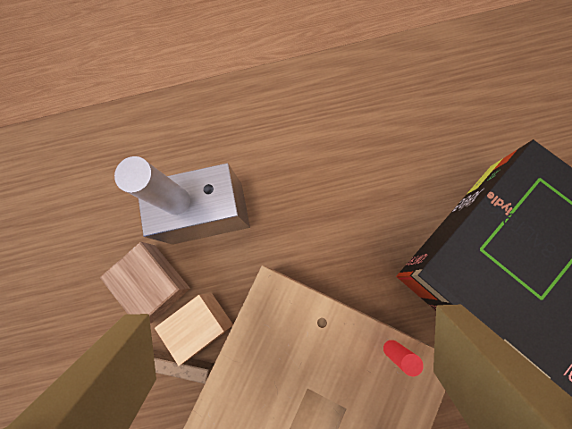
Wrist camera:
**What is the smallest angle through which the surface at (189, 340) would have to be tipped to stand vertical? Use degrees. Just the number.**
90

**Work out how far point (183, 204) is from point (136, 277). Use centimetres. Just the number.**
7.4

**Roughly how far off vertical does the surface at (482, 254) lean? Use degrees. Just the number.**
90

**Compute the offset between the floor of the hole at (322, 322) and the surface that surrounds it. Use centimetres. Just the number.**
0.5

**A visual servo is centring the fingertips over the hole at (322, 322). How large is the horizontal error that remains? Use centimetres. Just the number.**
1.4

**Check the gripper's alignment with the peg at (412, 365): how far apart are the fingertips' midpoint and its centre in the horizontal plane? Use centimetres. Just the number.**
5.6

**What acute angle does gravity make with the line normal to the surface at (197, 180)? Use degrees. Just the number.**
0

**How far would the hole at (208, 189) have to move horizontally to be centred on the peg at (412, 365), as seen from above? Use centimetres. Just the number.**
15.2

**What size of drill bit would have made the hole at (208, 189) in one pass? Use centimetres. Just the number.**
0.7

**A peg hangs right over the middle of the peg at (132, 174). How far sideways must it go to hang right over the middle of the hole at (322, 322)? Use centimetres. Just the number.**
12.4

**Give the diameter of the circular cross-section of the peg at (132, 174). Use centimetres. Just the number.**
1.9

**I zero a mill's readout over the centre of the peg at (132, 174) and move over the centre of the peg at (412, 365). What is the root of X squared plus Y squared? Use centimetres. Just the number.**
16.5

